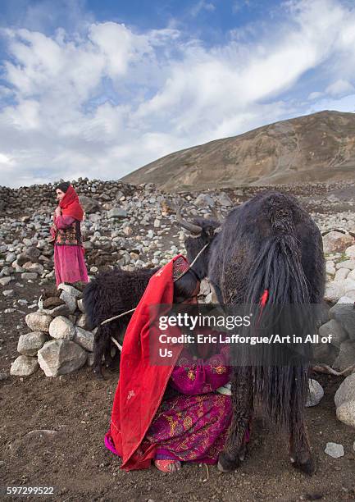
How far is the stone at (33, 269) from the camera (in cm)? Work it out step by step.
Endpoints: (22, 266), (43, 270)
Real span: about 36.7 cm
Span in pixels = sqrt((43 - 22)^2 + (270 - 266)^2) = 21 px
Focal length: about 360 px
Distance = focal length * real span / span in pixels = 360 * 36.7 / 21 = 629.1 cm
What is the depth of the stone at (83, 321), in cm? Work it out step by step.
Endpoints: (83, 313), (83, 328)
Real span: about 15.7 cm
Span in pixels = 328 - 313 = 15 px
Distance = focal length * real span / span in pixels = 360 * 15.7 / 15 = 376.8 cm
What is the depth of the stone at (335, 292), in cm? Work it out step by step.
Endpoints: (333, 280), (333, 304)
Real span: about 22.1 cm
Span in pixels = 304 - 280 = 24 px
Distance = focal length * real span / span in pixels = 360 * 22.1 / 24 = 331.5 cm
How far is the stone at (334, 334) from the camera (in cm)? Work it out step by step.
Endpoints: (324, 323), (340, 344)
Real span: about 21.3 cm
Span in pixels = sqrt((340 - 324)^2 + (344 - 323)^2) = 26 px
Distance = focal length * real span / span in pixels = 360 * 21.3 / 26 = 294.9 cm
